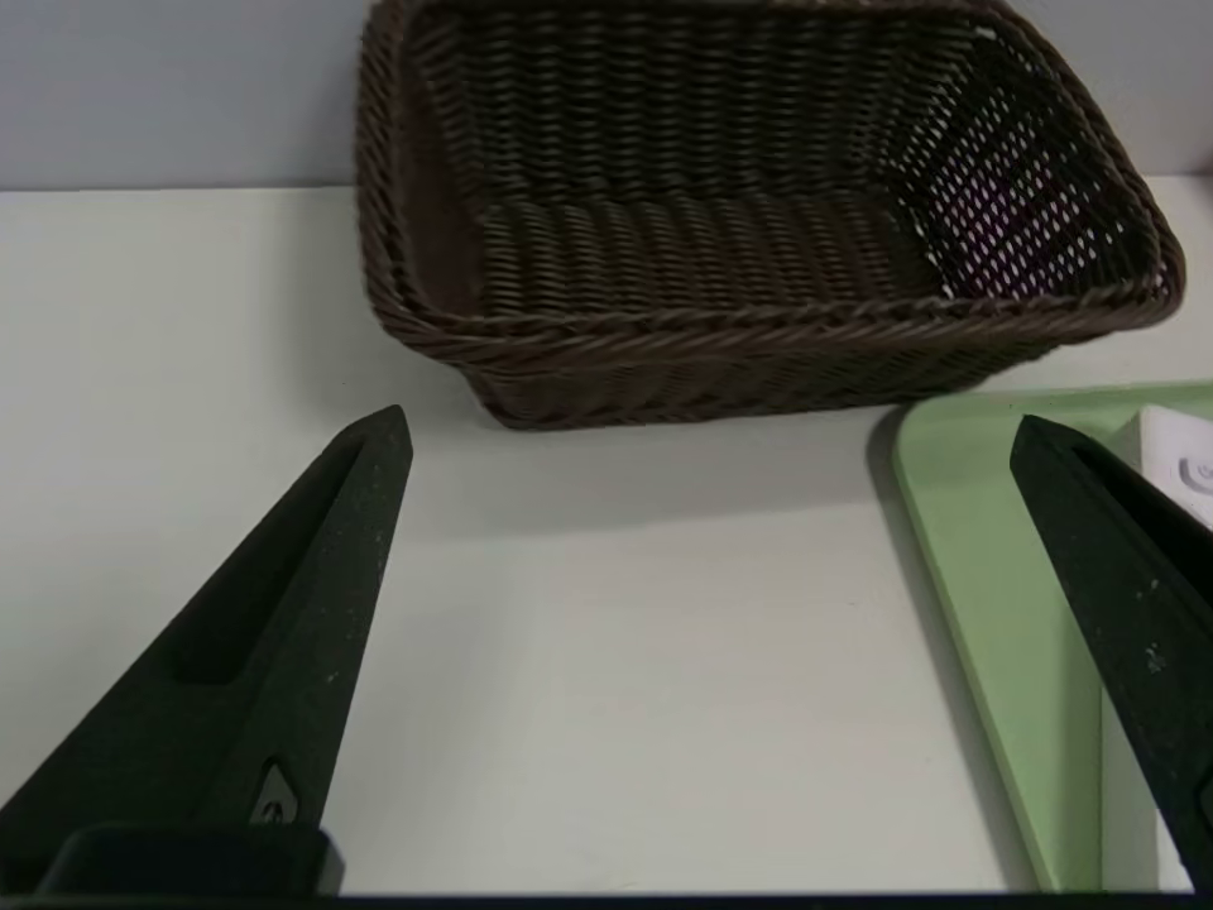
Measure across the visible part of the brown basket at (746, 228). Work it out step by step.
Actual span ≈ 29.9 cm
Opposite edges: (358, 215), (1163, 215)
Span in the image = 1163 - 358 = 805 px
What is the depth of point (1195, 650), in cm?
8.2
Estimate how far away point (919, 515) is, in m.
0.34
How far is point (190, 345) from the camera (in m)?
0.36
